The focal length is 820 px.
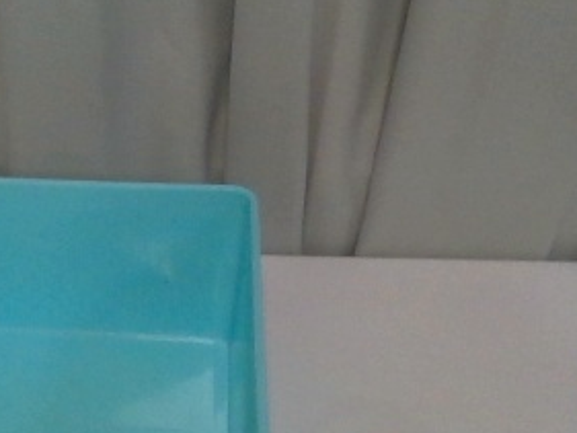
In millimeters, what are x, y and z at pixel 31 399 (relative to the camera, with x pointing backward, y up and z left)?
(-423, -97, 136)

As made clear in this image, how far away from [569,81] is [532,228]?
0.366ft

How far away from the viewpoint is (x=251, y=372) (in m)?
0.330

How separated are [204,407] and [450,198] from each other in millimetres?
217

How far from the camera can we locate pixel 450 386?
476 millimetres

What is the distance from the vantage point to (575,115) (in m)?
0.512

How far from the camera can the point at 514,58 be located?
1.590ft

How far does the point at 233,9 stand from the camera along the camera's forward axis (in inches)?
18.27

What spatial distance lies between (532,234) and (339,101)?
0.556 feet

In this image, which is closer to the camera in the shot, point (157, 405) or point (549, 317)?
point (157, 405)

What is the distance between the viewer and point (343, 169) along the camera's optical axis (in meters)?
0.529

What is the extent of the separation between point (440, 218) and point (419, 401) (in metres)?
0.139

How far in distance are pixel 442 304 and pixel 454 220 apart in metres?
0.058

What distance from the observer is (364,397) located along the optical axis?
462 mm

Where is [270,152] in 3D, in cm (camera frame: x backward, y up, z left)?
(-50.6, 3.9, 1.2)

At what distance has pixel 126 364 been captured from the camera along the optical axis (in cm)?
45.3

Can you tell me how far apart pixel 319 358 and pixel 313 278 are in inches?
2.99

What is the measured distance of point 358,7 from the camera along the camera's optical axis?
0.472 meters

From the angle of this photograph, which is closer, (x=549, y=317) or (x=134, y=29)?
(x=134, y=29)

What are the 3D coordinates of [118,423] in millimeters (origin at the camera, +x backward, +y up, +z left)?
(-416, -107, 88)
